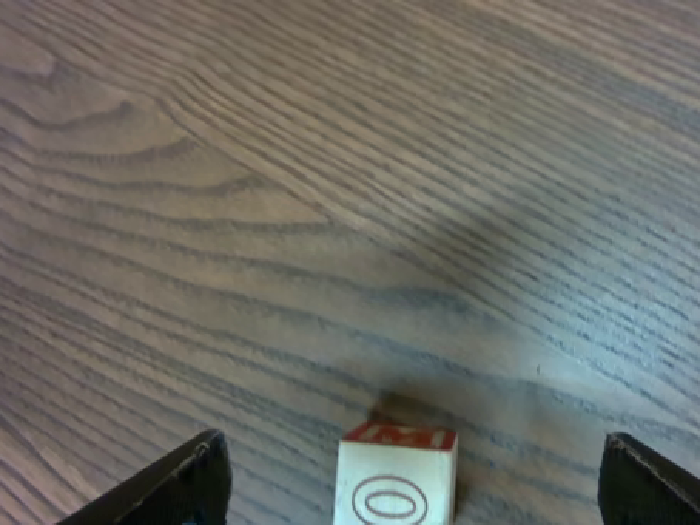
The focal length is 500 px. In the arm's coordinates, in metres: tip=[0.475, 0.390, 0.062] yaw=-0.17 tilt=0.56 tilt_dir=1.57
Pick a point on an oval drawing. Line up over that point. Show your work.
Oval drawing: at (387, 499)
Going straight down, the gripper lands at: (433, 411)
Offset right in the picture ≈ -0.009 m
Offset up in the picture ≈ -0.018 m
Picture right, in the arm's axes = (cos(yaw), sin(yaw)) = (cos(-0.17), sin(-0.17)) = (0.986, -0.169)
Picture up, in the arm's axes = (-sin(yaw), cos(yaw)) = (0.169, 0.986)
Move = offset right × picture right + offset up × picture up = -0.009 × (0.986, -0.169) + (-0.018) × (0.169, 0.986) = (-0.012, -0.016) m
Target = tip + move = (0.475, 0.390) + (-0.012, -0.016) = (0.463, 0.374) m
Distance to move = √((-0.012)² + (-0.016)²) = 0.02000 m
Lined up already (within 0.02 m)? 0.02000 ≥ 0.02, so no
